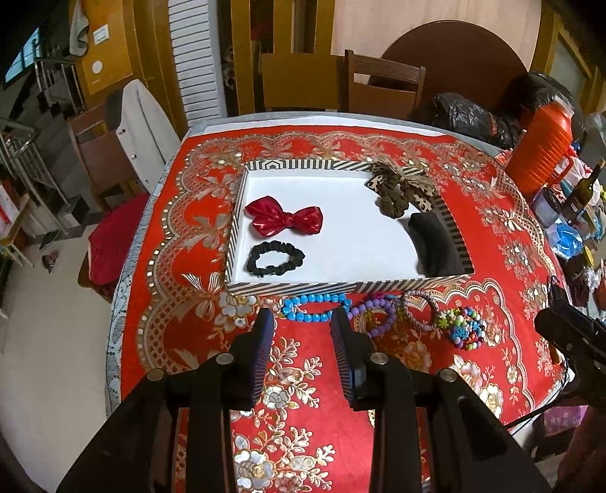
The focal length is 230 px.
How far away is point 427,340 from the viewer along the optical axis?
0.823 feet

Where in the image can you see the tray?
[342,282]

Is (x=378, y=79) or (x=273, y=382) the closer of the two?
(x=273, y=382)

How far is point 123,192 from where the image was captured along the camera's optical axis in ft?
3.55

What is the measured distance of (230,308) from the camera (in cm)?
26.7

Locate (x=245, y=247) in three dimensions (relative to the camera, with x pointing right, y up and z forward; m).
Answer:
(-0.080, 0.009, 0.313)

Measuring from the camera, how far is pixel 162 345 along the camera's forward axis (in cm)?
23.2

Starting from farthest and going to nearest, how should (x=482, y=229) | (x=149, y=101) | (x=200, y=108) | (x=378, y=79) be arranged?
1. (x=200, y=108)
2. (x=378, y=79)
3. (x=149, y=101)
4. (x=482, y=229)

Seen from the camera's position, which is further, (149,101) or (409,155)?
(149,101)

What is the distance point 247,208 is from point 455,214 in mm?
381

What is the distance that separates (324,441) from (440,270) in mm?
258

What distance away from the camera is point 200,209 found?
1.160 ft

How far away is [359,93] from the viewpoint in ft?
2.59

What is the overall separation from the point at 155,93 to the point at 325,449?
1283mm

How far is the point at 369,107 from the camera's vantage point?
0.85 metres

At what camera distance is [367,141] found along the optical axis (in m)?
0.50

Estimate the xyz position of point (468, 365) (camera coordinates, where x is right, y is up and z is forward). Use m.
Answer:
(0.221, -0.148, 0.228)

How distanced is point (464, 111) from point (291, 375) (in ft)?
3.56
